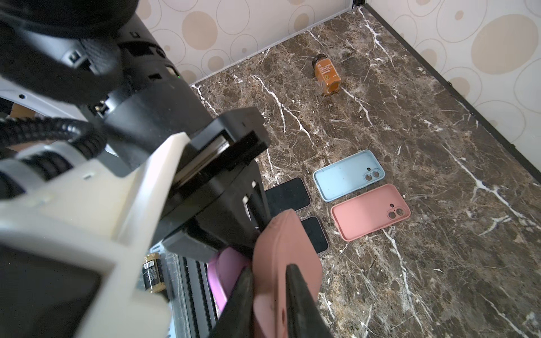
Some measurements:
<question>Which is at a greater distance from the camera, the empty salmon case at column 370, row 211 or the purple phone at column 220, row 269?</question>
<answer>the empty salmon case</answer>
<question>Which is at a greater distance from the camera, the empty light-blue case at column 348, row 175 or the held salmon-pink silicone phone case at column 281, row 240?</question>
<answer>the empty light-blue case</answer>
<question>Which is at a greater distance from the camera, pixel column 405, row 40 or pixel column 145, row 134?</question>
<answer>pixel column 405, row 40</answer>
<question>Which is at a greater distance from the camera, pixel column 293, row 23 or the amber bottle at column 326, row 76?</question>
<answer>pixel column 293, row 23</answer>
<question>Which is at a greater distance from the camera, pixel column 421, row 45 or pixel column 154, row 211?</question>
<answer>pixel column 421, row 45</answer>
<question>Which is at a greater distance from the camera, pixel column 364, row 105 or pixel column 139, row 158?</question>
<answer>pixel column 364, row 105</answer>
